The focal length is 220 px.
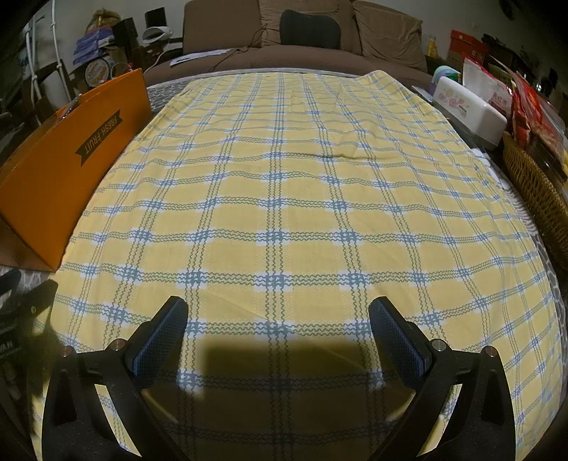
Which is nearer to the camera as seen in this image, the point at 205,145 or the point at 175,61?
the point at 205,145

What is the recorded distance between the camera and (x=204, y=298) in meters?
0.110

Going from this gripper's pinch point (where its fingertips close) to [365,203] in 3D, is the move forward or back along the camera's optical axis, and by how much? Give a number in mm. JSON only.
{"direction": "forward", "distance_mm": 24}

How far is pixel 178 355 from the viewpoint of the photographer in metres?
0.090

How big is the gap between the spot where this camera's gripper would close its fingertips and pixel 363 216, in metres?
0.078

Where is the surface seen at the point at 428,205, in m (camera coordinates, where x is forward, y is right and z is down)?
(0.155, 0.128, -0.025)

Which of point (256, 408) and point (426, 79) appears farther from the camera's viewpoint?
point (426, 79)

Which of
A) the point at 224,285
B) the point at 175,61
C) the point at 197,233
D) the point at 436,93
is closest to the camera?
the point at 224,285

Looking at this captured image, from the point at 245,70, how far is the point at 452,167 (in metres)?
0.527

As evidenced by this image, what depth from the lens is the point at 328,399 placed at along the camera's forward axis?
79 mm

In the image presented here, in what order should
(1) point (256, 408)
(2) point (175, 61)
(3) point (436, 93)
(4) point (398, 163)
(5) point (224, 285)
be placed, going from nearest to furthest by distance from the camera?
(1) point (256, 408), (5) point (224, 285), (4) point (398, 163), (3) point (436, 93), (2) point (175, 61)

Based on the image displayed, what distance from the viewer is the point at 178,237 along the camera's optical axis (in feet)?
0.438

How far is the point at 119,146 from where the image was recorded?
195 millimetres

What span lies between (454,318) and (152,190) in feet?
0.799

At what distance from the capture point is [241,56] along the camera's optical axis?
757 millimetres

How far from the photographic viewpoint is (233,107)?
10.41 inches

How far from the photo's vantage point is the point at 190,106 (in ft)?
0.920

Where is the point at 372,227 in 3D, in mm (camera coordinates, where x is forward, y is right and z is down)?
(140, 64, -6)

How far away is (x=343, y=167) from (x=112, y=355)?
0.200 metres

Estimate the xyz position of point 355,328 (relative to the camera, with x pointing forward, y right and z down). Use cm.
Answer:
(10.1, 3.9, 4.8)

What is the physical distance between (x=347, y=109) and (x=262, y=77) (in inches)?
9.16

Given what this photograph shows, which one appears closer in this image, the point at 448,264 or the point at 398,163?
the point at 448,264

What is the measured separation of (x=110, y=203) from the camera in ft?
0.501

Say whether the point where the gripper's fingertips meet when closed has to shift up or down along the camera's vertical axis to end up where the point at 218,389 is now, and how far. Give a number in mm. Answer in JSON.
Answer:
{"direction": "down", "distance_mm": 37}

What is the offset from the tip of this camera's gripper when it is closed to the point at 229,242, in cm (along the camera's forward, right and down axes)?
(0.2, -3.2, -3.2)

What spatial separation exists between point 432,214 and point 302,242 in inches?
4.53

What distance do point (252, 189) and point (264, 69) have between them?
1.606ft
